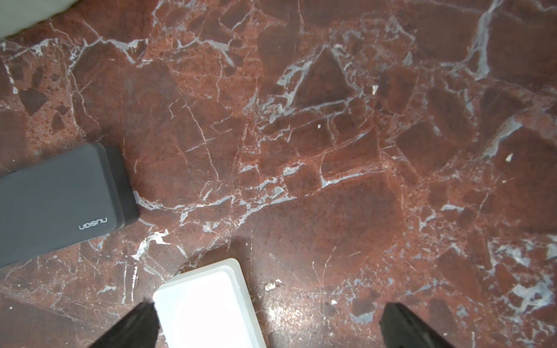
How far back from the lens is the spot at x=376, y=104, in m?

0.181 m

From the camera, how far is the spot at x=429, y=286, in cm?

18.4 cm

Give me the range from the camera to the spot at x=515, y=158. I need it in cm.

17.3 cm

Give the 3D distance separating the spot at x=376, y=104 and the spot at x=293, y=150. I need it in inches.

2.7 in

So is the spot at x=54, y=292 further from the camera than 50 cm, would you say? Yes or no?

no

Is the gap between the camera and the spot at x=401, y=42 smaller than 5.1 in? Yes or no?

no

